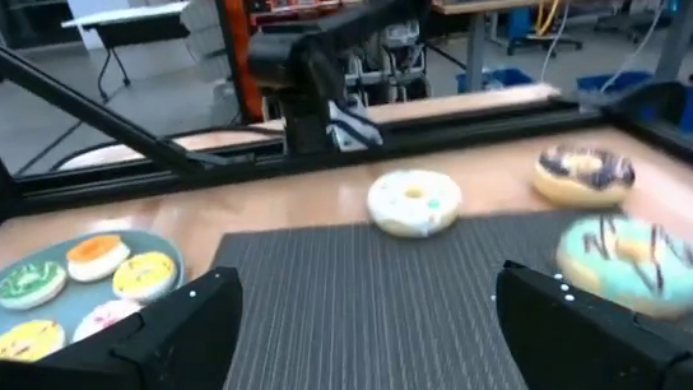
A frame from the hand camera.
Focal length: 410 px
Could you work out how far sideways the hand must move to line up with the teal-iced donut at <626, 261>, in cm?
Answer:
Right by 17.6 centimetres
How far ahead of the fingertips is the white donut at <413, 196>, measured along the gripper's pointing direction, in cm?
Answer:
Roughly 24.4 centimetres
How much left-right adjustment before the fingers are lined up with the white donut at <413, 196>, in cm?
Answer:
Right by 6.2 centimetres
Along the approach vector, what's the offset from the TCP to the teal-iced donut at <626, 261>, in cm?
Answer:
Roughly 13.4 centimetres
